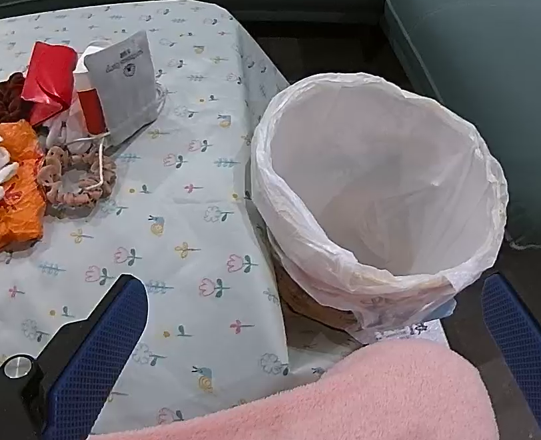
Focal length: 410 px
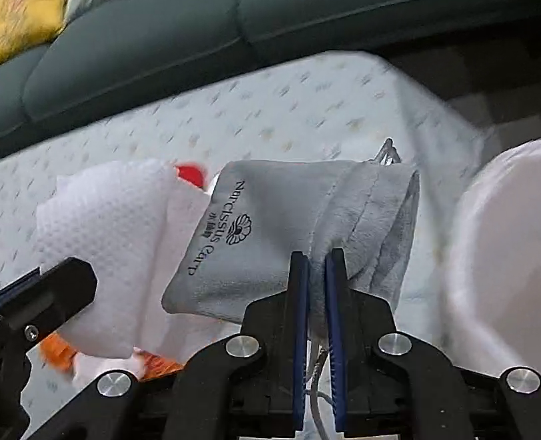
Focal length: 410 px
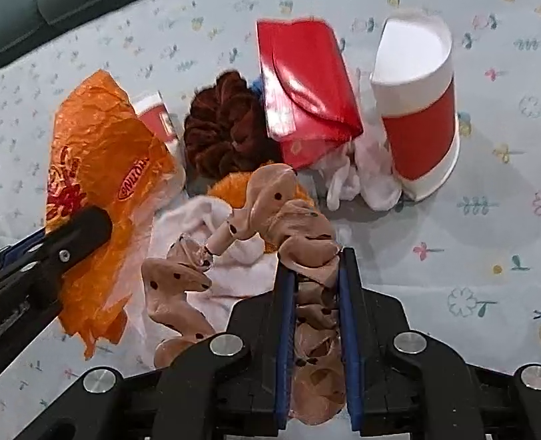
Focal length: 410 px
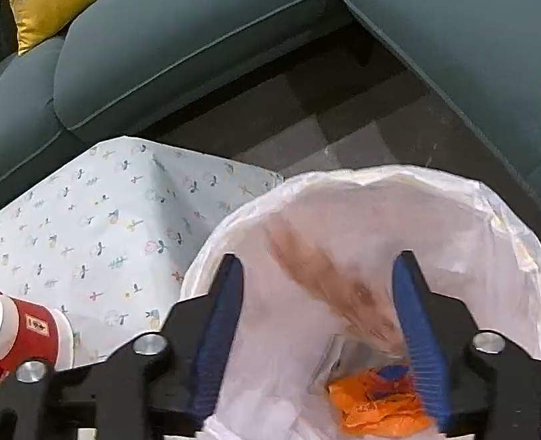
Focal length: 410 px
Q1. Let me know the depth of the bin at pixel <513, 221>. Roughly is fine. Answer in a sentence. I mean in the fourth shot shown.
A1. I'd say 24 cm.

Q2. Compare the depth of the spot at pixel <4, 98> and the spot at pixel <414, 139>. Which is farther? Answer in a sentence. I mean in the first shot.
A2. That would be the spot at pixel <414, 139>.

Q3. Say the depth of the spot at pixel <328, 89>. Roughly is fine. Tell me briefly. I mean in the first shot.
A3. Approximately 42 cm.

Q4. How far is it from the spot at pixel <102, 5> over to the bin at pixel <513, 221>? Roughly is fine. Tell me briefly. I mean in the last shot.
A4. 104 cm or so.

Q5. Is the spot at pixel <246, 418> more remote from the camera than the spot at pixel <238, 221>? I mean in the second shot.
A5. No

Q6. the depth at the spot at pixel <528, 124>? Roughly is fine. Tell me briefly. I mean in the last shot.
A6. 39 cm, roughly.

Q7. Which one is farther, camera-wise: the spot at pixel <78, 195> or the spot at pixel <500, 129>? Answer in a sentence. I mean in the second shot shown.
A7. It's the spot at pixel <500, 129>.

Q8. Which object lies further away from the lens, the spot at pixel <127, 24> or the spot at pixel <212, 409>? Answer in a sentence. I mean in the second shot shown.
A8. The spot at pixel <127, 24>, it's more distant.

